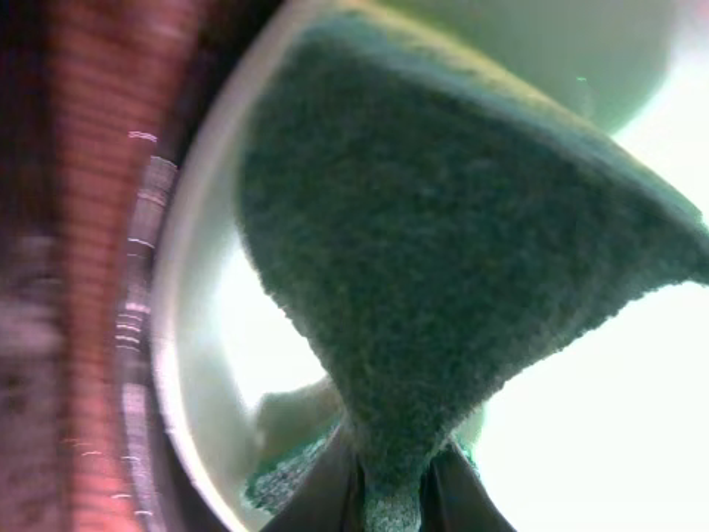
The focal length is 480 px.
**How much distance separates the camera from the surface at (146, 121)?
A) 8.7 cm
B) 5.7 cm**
A)

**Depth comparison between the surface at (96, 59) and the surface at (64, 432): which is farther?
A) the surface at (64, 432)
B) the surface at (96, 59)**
A)

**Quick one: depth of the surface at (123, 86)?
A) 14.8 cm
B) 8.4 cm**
B)

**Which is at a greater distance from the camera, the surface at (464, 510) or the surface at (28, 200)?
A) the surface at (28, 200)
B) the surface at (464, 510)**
A)

